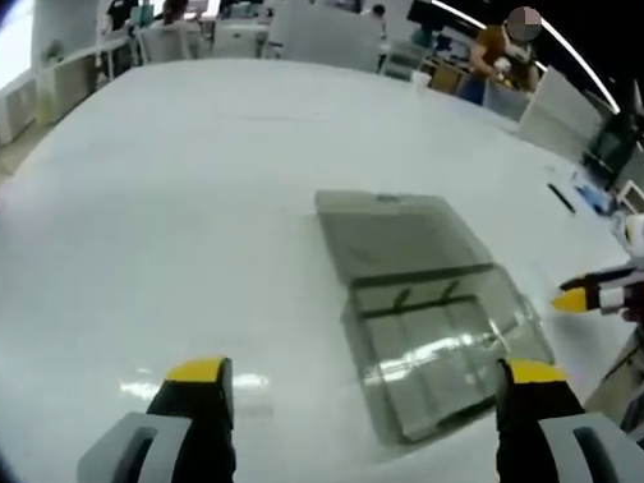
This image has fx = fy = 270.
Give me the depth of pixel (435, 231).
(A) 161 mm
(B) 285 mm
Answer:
B
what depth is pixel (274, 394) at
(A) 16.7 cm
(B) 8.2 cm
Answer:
A
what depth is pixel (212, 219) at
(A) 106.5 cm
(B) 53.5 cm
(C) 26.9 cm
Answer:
C
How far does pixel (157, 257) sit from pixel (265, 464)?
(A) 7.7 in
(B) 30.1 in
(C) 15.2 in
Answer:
A
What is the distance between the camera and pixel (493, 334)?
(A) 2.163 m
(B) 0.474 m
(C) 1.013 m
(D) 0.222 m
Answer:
D
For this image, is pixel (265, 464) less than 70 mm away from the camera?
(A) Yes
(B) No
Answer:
B
